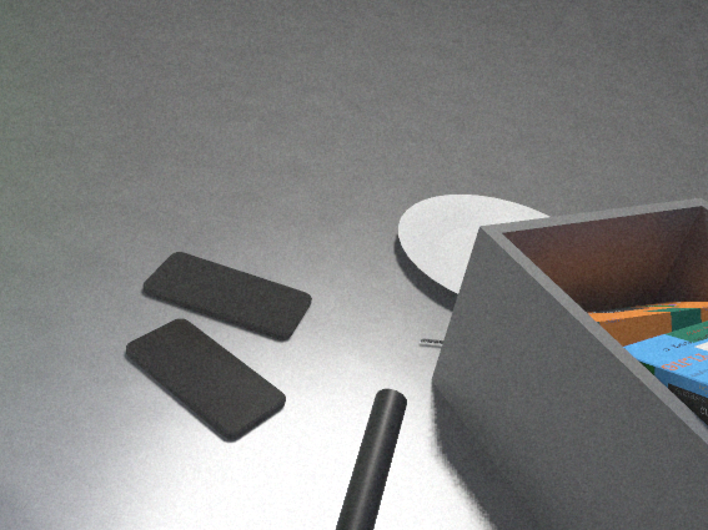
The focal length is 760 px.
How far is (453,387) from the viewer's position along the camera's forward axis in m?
0.675

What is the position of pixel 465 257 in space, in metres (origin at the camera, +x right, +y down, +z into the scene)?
(0.129, -0.009, 0.887)

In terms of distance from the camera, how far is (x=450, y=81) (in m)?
1.380

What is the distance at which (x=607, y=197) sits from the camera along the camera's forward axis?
3.586ft

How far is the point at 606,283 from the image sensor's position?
0.720m

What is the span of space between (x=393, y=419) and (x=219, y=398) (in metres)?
0.199

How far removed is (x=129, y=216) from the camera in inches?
33.25

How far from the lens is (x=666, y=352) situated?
515mm

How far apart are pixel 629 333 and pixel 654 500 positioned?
0.158 m

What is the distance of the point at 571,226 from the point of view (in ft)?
2.116

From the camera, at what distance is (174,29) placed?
1365 mm

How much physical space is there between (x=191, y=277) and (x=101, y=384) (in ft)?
0.536

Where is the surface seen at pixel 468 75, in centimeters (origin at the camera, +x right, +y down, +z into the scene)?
(21.4, -35.4, 142.5)

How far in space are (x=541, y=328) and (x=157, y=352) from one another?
32.8 centimetres
